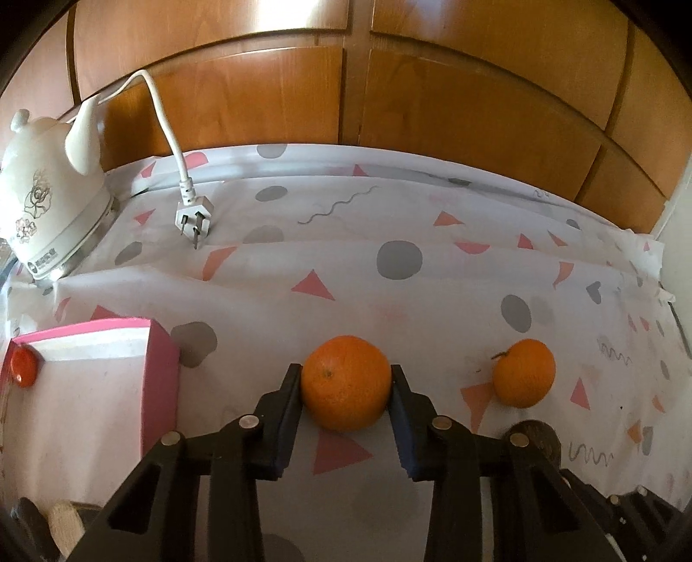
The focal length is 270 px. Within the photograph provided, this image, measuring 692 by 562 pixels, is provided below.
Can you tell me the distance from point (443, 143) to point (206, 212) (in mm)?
259

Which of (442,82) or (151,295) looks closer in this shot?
(151,295)

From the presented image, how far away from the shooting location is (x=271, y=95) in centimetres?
20.8

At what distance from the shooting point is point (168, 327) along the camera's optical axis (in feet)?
0.420

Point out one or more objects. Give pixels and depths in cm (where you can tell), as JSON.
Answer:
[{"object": "pale floor", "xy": [238, 360], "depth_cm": 12.3}, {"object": "large round orange", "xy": [346, 382], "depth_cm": 9.4}, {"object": "small red-orange fruit", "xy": [24, 365]}, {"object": "short stem", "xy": [499, 354]}]

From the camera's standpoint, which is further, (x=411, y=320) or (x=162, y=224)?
(x=162, y=224)

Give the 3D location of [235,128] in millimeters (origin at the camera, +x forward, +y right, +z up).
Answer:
(233, -121, 192)

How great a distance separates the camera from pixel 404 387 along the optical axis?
98 mm

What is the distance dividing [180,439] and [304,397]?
5.3 cm

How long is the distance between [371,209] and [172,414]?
0.202 metres

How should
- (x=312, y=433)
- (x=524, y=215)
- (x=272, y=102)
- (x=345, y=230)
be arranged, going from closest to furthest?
(x=312, y=433) < (x=345, y=230) < (x=272, y=102) < (x=524, y=215)

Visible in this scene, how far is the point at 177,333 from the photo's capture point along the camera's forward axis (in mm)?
127

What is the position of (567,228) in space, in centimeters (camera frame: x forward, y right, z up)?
(24.9, 29.5, 9.5)

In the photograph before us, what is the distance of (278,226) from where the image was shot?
194 millimetres

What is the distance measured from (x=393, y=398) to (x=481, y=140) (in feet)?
1.002

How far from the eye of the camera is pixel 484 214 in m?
0.232

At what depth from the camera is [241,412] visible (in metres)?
0.109

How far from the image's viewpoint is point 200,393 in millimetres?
111
